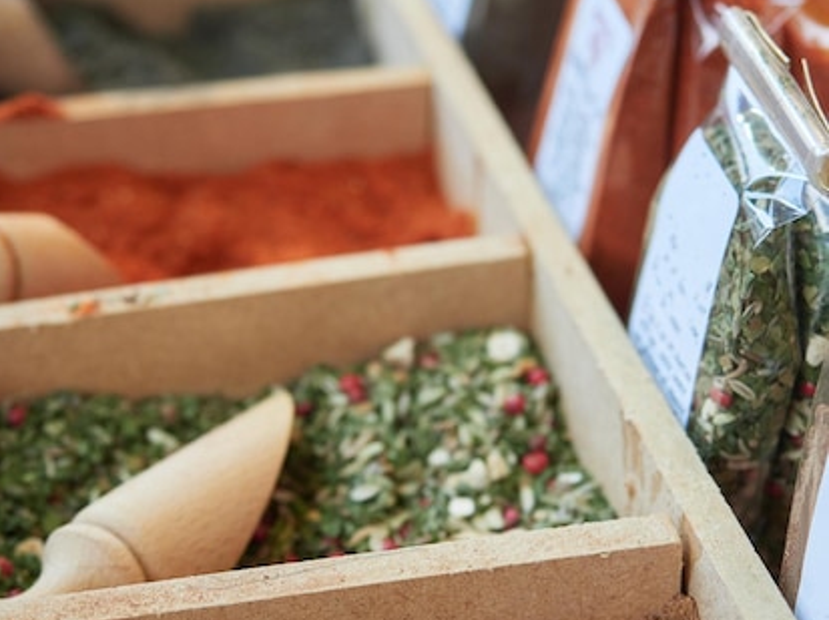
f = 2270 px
<question>Camera distance of the dried herb in bag at (731,269) (cm)? Round it.</question>
<answer>Somewhere near 63 cm.</answer>
<question>How far does the surface at (304,113) lie from the point of view of this shot (cm)? Round it.</question>
<answer>Maybe 86 cm.</answer>
<question>How far does the camera sit from the wooden scoop at (173,510) (cm)? Round it.</question>
<answer>66 cm from the camera.</answer>
<question>Not the pixel distance, the real one: how far is the wooden scoop at (173,510) from the dried herb in bag at (731,269) (cm)? Round it.</question>
<answer>Close to 17 cm.</answer>
<question>I need to know if the red spice packet at (623,57) is closer than 49 cm to the camera.</question>
<answer>no</answer>
<question>How far does the surface at (468,352) lie from the point of view of this shot (cm)? Round it.</question>
<answer>Close to 74 cm.</answer>
